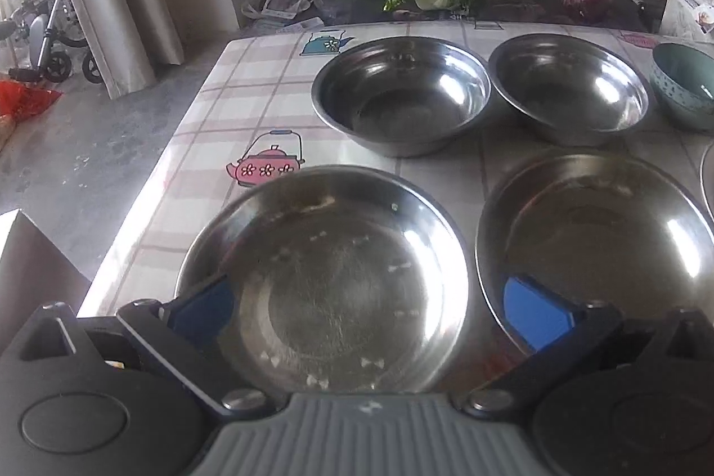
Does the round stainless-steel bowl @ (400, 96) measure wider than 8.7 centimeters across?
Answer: Yes.
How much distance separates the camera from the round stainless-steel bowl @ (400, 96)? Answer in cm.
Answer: 38.7 centimeters.
